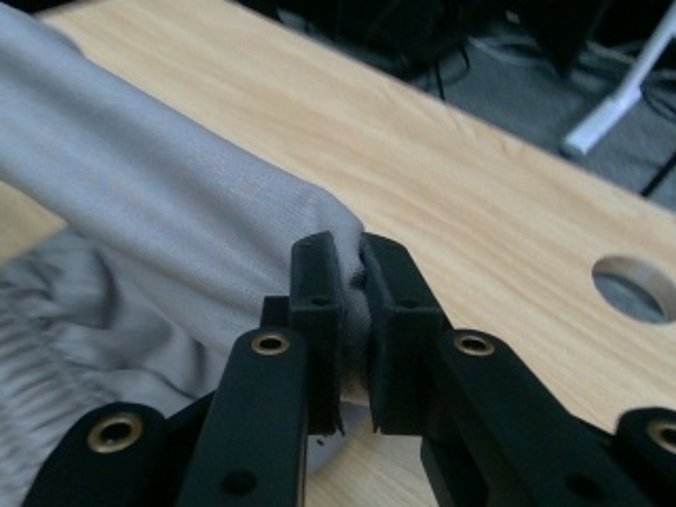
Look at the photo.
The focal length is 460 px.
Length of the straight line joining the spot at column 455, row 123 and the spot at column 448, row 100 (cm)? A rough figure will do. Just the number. 134
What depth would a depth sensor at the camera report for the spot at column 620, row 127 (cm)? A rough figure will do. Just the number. 157
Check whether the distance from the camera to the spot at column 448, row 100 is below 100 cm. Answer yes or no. No.
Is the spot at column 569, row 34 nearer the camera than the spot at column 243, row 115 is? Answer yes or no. No.
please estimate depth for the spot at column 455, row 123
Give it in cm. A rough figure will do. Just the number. 38
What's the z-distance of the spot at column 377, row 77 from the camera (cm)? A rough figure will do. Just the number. 41
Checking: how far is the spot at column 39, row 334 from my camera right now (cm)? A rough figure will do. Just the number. 22
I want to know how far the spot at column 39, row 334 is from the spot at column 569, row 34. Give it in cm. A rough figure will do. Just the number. 165
